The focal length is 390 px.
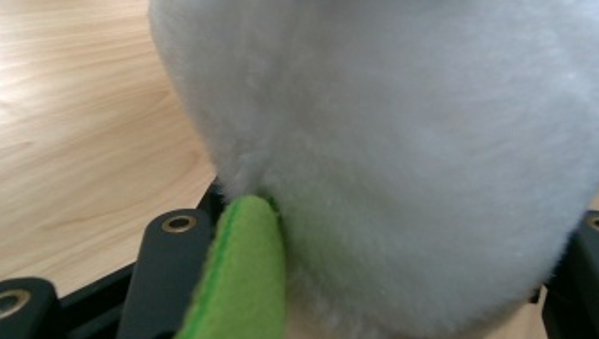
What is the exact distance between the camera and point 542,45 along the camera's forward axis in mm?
51

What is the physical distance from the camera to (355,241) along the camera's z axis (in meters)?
0.065

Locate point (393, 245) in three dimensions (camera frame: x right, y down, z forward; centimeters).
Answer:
(1.5, 1.2, 6.2)

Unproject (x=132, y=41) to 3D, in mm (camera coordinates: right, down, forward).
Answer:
(-142, -109, 335)

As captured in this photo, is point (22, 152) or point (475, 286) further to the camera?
point (22, 152)

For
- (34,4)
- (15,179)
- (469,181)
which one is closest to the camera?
(469,181)

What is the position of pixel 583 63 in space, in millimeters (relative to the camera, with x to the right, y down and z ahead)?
(40, -15, 51)

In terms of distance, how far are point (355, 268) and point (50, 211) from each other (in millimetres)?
202

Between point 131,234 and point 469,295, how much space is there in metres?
0.195

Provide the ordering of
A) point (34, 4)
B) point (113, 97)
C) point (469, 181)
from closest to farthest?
1. point (469, 181)
2. point (113, 97)
3. point (34, 4)

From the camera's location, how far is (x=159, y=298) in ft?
0.195

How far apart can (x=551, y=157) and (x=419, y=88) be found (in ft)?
0.073

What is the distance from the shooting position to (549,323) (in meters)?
0.070

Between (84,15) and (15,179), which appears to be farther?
(84,15)

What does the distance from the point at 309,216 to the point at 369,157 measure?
17 mm

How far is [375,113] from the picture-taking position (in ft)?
0.192

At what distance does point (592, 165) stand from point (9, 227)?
0.238 metres

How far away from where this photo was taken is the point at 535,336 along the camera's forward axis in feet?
0.835

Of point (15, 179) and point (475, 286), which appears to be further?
point (15, 179)

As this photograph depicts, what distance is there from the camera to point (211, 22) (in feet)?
0.249

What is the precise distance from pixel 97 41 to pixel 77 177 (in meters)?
0.144

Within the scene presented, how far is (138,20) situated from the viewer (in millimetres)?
360

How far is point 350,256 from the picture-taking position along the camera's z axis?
0.066 m
